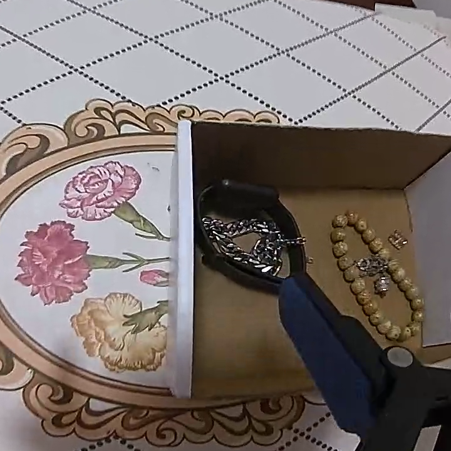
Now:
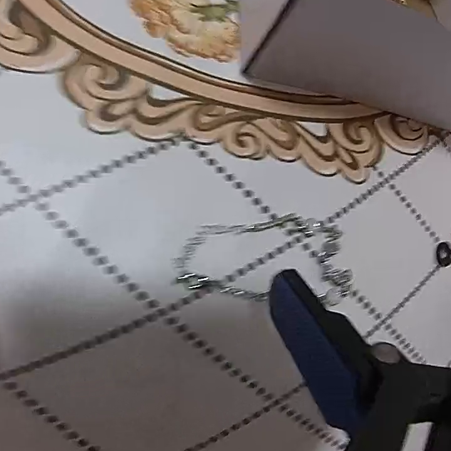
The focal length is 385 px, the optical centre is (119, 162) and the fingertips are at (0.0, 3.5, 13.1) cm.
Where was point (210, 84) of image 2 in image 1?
[138, 393]
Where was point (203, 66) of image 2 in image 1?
[132, 378]
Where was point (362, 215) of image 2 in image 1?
out of view
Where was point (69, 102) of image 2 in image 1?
[30, 413]
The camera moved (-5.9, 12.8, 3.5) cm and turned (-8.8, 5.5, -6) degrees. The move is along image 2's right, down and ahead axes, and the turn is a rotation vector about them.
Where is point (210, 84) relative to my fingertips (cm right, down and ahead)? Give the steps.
Same point in image 1: (138, 393)
Lens distortion: too large to triangulate
Depth: about 16.2 cm
Right of the camera: about 4.0 cm
Down from the camera: about -3.4 cm
Offset = (right, down, depth) - fingertips = (4.0, -3.4, 16.2) - (0.0, 3.5, 13.1) = (4.0, -6.9, 3.1) cm
Is that point where the fingertips would close? no
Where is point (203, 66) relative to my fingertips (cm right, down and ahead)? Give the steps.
Same point in image 1: (132, 378)
Lens distortion: too large to triangulate
Depth: about 16.4 cm
Right of the camera: about 3.7 cm
Down from the camera: about -4.2 cm
Offset = (right, down, depth) - fingertips = (3.7, -4.2, 16.4) - (0.0, 3.5, 13.1) = (3.7, -7.7, 3.3) cm
Is that point where the fingertips would close? no
